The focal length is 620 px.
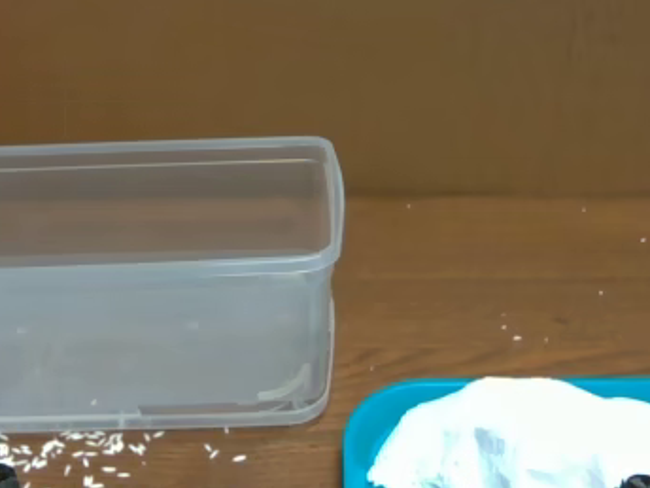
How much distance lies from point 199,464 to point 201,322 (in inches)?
2.90

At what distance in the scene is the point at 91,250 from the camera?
0.473 m

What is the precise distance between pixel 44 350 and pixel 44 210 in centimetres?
17.6

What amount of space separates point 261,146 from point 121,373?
0.607ft

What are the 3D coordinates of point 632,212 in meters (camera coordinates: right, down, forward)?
(0.282, -0.028, 0.566)

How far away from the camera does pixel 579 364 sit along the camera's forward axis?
1.231 ft

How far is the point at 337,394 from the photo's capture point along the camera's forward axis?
0.357 m

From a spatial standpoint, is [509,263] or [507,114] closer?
[509,263]

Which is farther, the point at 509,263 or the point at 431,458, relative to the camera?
the point at 509,263

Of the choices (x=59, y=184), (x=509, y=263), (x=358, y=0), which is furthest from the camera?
(x=358, y=0)

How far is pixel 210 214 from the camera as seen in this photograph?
0.456 metres

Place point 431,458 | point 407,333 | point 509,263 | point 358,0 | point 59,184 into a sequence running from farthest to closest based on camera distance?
1. point 358,0
2. point 509,263
3. point 59,184
4. point 407,333
5. point 431,458

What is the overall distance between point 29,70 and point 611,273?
54.4 centimetres

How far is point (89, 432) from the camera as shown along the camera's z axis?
0.329 meters

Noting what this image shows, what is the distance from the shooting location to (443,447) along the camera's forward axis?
0.943 ft

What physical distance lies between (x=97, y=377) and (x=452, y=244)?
0.309 metres

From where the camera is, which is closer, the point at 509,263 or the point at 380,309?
the point at 380,309

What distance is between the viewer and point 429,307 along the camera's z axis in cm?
43.7

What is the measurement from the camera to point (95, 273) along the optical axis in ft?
0.953

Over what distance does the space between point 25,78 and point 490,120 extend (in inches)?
17.33

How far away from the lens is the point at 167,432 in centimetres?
32.9

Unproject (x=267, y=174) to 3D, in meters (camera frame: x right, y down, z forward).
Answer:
(-0.041, -0.048, 0.440)

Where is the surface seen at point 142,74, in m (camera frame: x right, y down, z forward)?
(-0.170, -0.157, 0.580)
